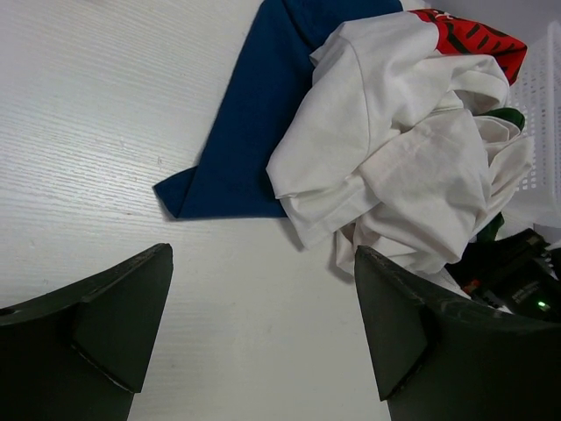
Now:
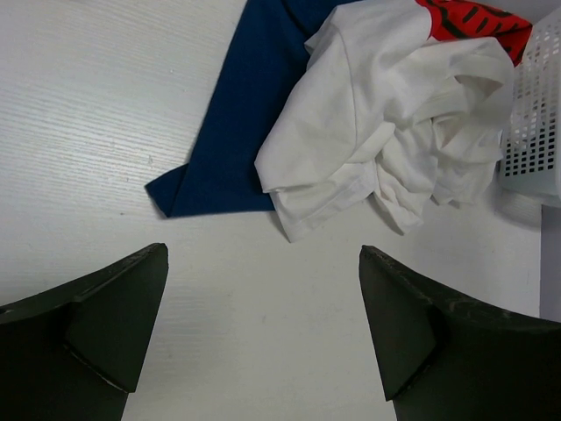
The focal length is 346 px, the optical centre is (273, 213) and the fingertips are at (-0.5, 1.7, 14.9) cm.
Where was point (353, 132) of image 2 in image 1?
[366, 137]
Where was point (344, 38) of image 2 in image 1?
[355, 48]
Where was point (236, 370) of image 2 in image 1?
[238, 383]
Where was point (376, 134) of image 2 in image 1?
[385, 141]
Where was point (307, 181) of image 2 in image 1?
[320, 185]
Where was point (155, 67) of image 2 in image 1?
[167, 70]
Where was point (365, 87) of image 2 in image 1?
[377, 93]
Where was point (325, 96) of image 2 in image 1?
[338, 101]
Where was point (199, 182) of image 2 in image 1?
[208, 185]
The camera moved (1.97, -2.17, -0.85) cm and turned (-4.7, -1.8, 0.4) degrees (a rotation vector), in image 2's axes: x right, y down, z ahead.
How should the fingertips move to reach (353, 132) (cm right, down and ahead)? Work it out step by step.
Match in image 1: (366, 137)
Lens distortion: small
With the camera's turn undone = (366, 137) rotated by (4.7, 1.8, -0.4) degrees = (379, 105)
Shift in y = 105 - 132 = -27 px
Pixels from centre = 105 - 213 = -108 px
Depth = (focal length * move down - pixels from centre * move ahead) / shift = (346 * (-2.17) - (-108) * (-0.85)) / (-27) = (-750.82 - 91.8) / (-27) = -842.62 / (-27) = 31.2 cm
Right of the camera = (x - centre x) * depth / focal length = (353 - 273) * 31.2 / 346 = 7.2 cm
Down from the camera = (y - centre y) * depth / focal length = (132 - 213) * 31.2 / 346 = -7.3 cm
Offset = (right, down, depth) - fingertips = (7.2, -7.3, 31.2) - (-0.5, 1.7, 14.9) = (7.7, -9.0, 16.3) cm
Between the fingers? no
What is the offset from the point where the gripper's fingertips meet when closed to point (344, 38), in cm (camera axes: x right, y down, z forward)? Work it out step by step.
Match in image 1: (355, 48)
Lens distortion: small
With the camera's turn undone = (355, 48) rotated by (4.7, 1.8, -0.4) degrees = (369, 9)
Shift in y = 9 - 38 = -29 px
Pixels from centre = 9 - 213 = -204 px
Depth = (focal length * move down - pixels from centre * move ahead) / shift = (346 * (-2.17) - (-204) * (-0.85)) / (-29) = (-750.82 - 173.4) / (-29) = -924.22 / (-29) = 31.9 cm
Right of the camera: about 6.6 cm
Down from the camera: about -16.4 cm
Offset = (right, down, depth) - fingertips = (6.6, -16.4, 31.9) - (-0.5, 1.7, 14.9) = (7.1, -18.1, 17.0) cm
Between the fingers? no
